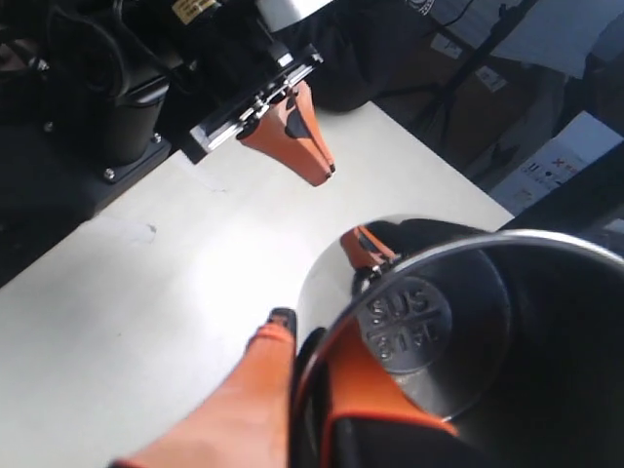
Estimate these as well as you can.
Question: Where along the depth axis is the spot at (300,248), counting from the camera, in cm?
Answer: Roughly 57.3 cm.

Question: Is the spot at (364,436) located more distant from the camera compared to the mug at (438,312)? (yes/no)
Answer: no

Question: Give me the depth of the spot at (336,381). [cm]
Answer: About 8.2 cm.

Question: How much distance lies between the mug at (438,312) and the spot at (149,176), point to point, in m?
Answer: Estimated: 0.435 m.

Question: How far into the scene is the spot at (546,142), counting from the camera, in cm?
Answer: Depth: 150.0 cm.

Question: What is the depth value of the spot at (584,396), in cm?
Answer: 12.7 cm.

